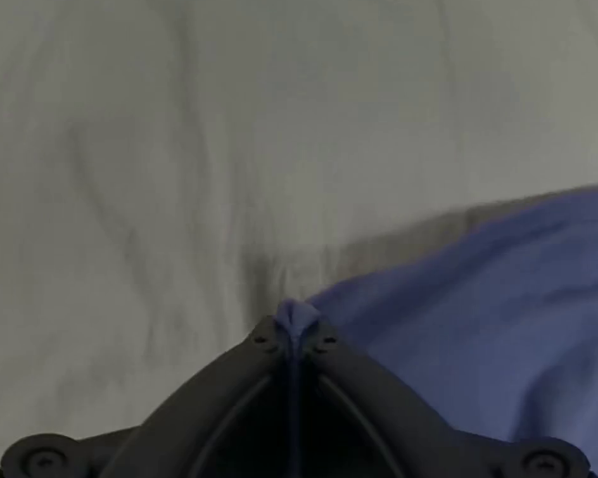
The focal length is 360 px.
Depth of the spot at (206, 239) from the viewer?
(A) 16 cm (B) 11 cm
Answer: (A)
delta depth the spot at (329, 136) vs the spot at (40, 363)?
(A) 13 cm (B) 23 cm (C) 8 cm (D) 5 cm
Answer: (D)
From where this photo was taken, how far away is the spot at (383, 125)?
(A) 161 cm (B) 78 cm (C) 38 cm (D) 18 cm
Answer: (D)
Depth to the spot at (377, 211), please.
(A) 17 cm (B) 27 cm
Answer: (A)
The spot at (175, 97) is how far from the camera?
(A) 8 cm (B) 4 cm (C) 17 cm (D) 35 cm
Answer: (C)
